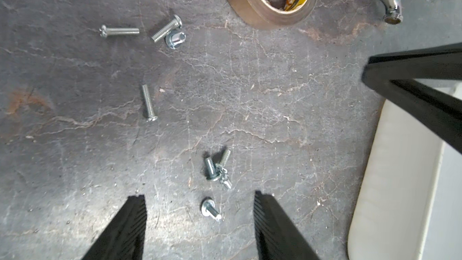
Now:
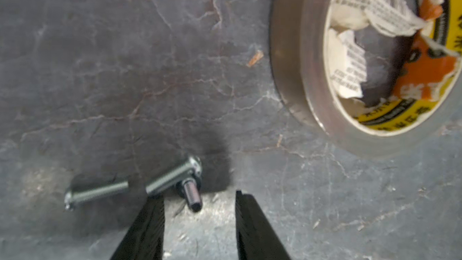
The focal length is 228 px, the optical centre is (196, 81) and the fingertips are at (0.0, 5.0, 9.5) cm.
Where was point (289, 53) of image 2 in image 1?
out of view
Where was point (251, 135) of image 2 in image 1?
[209, 16]
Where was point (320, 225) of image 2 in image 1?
[255, 87]
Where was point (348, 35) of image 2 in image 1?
out of view
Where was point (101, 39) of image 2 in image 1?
out of view
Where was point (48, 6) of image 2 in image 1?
out of view
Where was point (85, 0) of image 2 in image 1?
out of view
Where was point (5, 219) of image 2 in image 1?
[57, 42]
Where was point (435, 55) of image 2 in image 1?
out of view
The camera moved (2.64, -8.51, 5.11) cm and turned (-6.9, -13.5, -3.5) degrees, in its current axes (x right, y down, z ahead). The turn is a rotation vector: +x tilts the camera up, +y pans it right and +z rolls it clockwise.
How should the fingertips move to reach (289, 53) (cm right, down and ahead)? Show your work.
In image 1: out of view, so can't triangulate
Depth ≈ 8.6 cm
Right of the camera = (x − centre x) × depth ÷ focal length = (289 − 196) × 8.6 ÷ 228 = 3.5 cm
Down from the camera = (y − centre y) × depth ÷ focal length = (53 − 81) × 8.6 ÷ 228 = -1.1 cm
Offset = (right, down, depth) − fingertips = (3.5, -1.1, 8.6) − (0.0, 5.0, 9.5) = (3.5, -6.1, -0.9) cm
If I closed now, would that point be between the fingertips? no
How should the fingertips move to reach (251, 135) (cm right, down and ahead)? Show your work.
In image 1: (209, 16)
Lens distortion: small
With the camera's turn undone = (209, 16) rotated by (6.9, 13.5, 3.5) degrees = (272, -16)
Disparity in y = -16 − 135 = -151 px
Pixels from centre = -16 − 81 = -97 px
Depth = (focal length × move down − pixels from centre × move ahead) ÷ disparity = (228 × (-8.51) − (-97) × 5.11) ÷ (-151) = (-1940.28 − (-495.67)) ÷ (-151) = -1444.61 ÷ (-151) = 9.6 cm
Right of the camera ≈ 2.3 cm
Down from the camera ≈ 2.1 cm
Offset = (right, down, depth) − fingertips = (2.3, 2.1, 9.6) − (0.0, 5.0, 9.5) = (2.3, -2.9, 0.1) cm
If I closed now, would that point be between the fingertips? no
